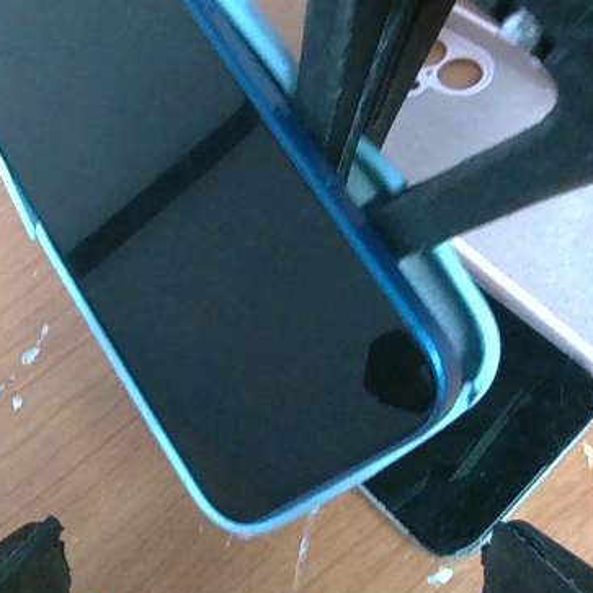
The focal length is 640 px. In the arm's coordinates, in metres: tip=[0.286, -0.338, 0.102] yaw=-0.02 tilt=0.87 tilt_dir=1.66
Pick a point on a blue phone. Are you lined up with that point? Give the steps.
Blue phone: pixel (280, 355)
Where the gripper would land if lowered vertically: (316, 590)
Error right in the picture ≈ -0.001 m
Error up in the picture ≈ 0.038 m
Picture right, in the arm's axes = (cos(yaw), sin(yaw)) = (cos(-0.02), sin(-0.02)) = (1.000, -0.020)
Picture up, in the arm's axes = (-sin(yaw), cos(yaw)) = (0.020, 1.000)
Move = error right × picture right + error up × picture up = -0.001 × (1.000, -0.020) + 0.038 × (0.020, 1.000) = (0.000, 0.038) m
Goal = tip + move = (0.286, -0.338) + (0.000, 0.038) = (0.286, -0.300) m
Length of the move = √(0.000² + 0.038²) = 0.038 m
Lined up (within 0.02 m)? 0.038 ≥ 0.02, so no
